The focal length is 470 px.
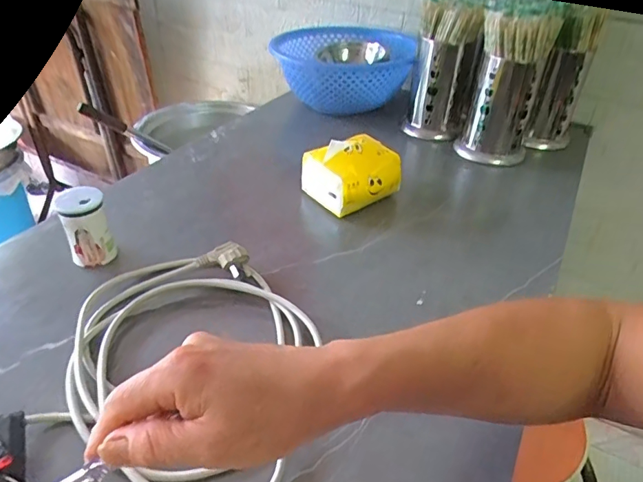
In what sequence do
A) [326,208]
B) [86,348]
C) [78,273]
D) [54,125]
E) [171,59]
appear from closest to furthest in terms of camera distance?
[86,348], [78,273], [326,208], [171,59], [54,125]

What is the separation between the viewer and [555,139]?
2.715ft

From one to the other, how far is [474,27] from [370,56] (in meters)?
0.283

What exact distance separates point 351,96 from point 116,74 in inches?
28.47

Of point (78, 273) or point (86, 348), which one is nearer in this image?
point (86, 348)

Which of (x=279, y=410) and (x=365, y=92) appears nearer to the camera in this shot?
(x=279, y=410)

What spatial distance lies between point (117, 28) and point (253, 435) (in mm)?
1188

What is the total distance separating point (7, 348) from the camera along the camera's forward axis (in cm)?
44.0

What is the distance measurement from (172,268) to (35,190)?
5.149 ft

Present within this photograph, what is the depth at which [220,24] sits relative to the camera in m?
1.135

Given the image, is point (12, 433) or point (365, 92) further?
point (365, 92)

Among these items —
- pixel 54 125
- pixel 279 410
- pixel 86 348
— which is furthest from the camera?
pixel 54 125

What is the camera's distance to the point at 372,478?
1.155 ft

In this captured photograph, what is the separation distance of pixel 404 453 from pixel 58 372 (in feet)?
1.015

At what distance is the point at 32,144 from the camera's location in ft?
5.251

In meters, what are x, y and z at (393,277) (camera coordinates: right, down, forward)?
(0.084, 0.043, 0.550)

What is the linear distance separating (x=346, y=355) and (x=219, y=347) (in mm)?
71

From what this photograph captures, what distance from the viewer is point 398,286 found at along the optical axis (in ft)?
1.778

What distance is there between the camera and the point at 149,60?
4.032 feet

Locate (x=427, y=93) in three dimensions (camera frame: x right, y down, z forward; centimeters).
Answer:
(18.1, -25.2, 80.7)

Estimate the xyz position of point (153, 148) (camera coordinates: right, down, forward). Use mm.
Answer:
(-361, -199, 1014)

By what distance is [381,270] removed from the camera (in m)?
0.553

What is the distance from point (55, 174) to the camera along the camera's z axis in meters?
1.677
